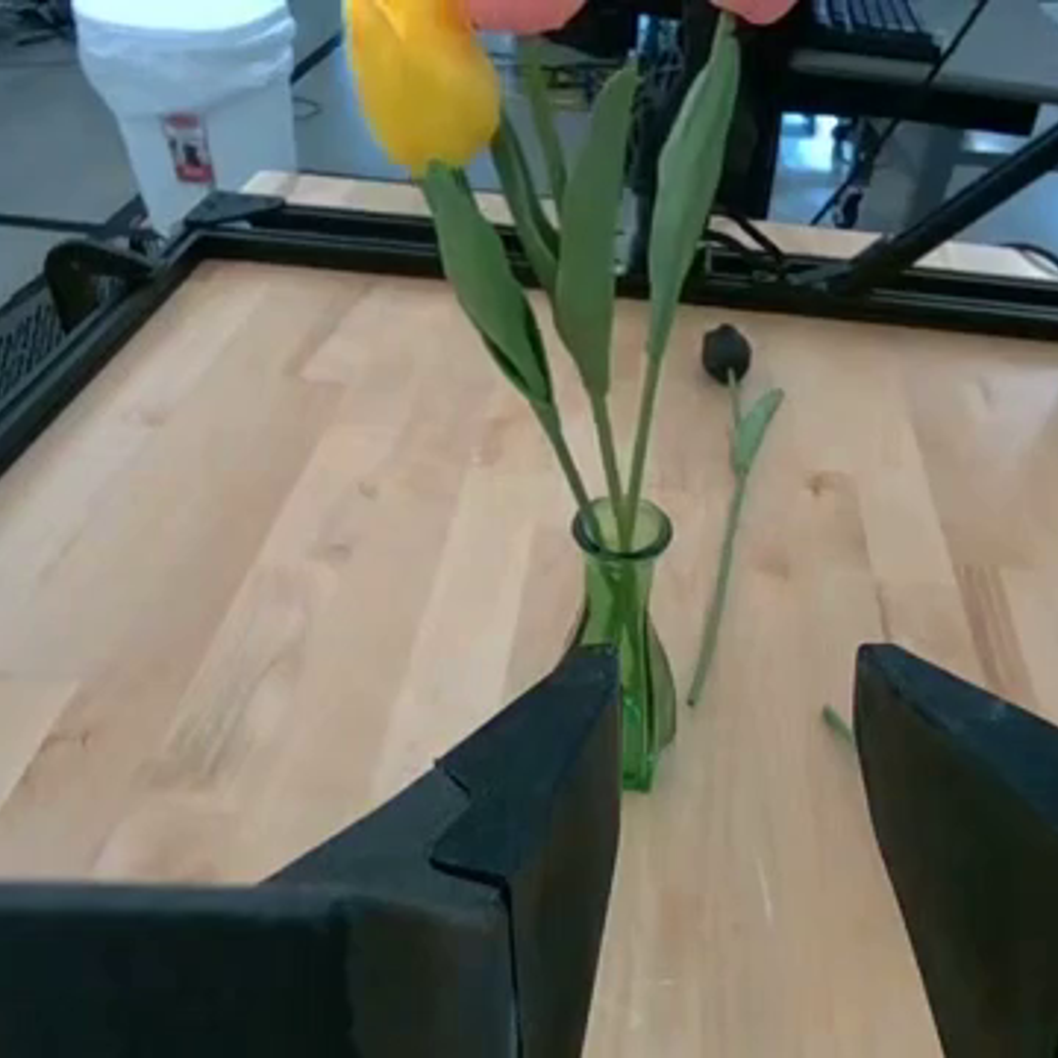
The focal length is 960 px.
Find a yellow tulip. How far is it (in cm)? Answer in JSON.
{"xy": [421, 72], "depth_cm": 20.1}
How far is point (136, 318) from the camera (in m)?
0.657
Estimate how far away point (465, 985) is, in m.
0.050
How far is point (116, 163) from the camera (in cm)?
306.6
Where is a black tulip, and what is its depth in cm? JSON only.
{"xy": [730, 351], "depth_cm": 66.8}
